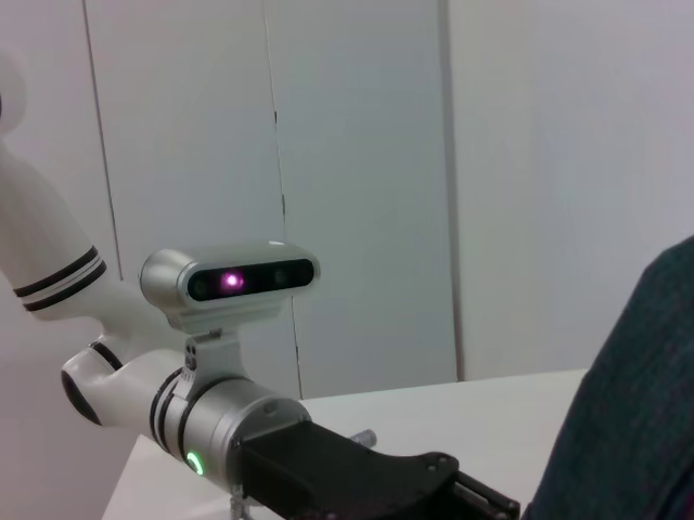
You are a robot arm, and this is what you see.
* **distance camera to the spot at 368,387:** 55 in
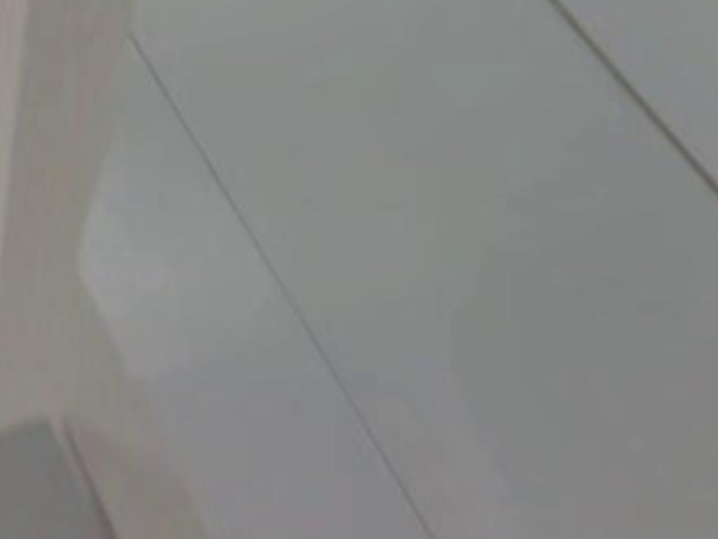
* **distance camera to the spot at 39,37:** 51 in
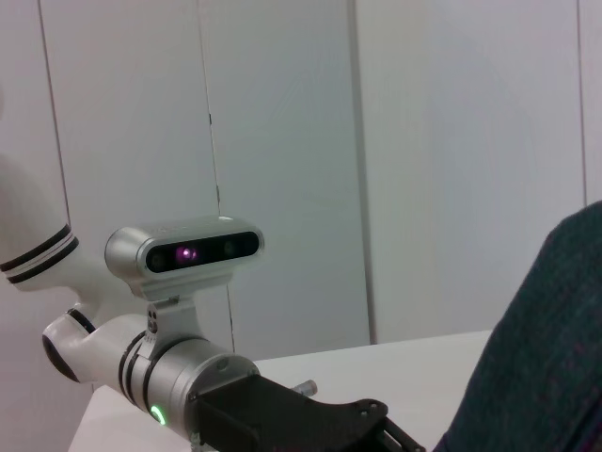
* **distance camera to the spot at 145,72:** 52 in
